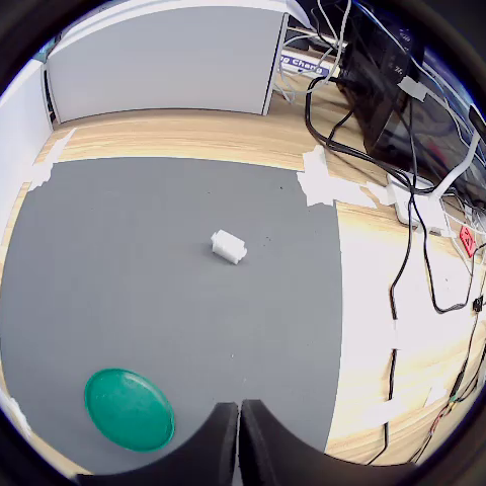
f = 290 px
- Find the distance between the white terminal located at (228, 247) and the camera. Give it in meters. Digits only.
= 0.239
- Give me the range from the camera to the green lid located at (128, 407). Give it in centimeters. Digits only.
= 18.4
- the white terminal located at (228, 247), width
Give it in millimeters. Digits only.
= 21
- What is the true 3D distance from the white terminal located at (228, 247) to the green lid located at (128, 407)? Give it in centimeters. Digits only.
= 16.8
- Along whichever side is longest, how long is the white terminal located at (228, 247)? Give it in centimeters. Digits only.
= 3.2
